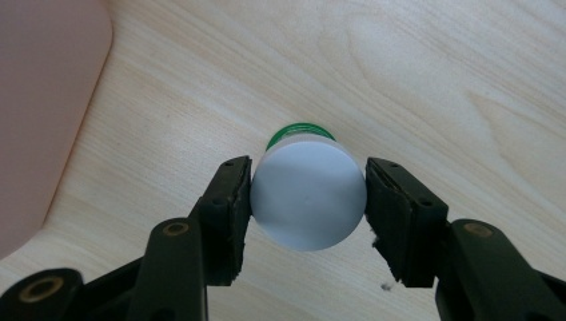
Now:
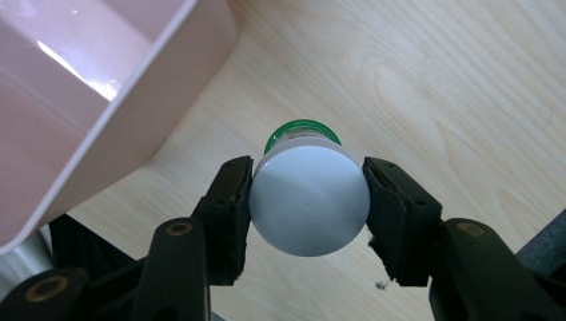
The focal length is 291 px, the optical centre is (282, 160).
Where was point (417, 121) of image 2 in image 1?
[433, 96]
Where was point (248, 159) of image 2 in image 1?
on the gripper
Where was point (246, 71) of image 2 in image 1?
[144, 72]
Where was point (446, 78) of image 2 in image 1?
[472, 14]
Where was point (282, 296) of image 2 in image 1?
out of view
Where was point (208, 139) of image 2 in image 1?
[118, 183]
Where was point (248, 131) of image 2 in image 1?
[171, 162]
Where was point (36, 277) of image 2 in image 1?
on the gripper
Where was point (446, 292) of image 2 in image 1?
on the gripper
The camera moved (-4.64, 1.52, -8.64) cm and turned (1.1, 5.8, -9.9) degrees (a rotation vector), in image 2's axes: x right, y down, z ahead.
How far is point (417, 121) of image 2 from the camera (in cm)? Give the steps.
Same point in image 1: (433, 96)
Lens distortion: small
With the camera's turn undone = (433, 96) rotated by (-1.1, -5.8, 9.9) degrees = (405, 128)
Shift in x = 405 - 417 = -12 px
Pixels from centre = 405 - 282 = 123 px
Depth = (focal length * move right - pixels from centre * move ahead) / shift = (291 * (-4.64) - 123 * (-8.64)) / (-12) = (-1350.24 - (-1062.72)) / (-12) = -287.52 / (-12) = 24.0 cm
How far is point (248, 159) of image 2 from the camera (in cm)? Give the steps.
Same point in image 1: it moves with the camera, so can't triangulate
Estimated depth ≈ 10.6 cm
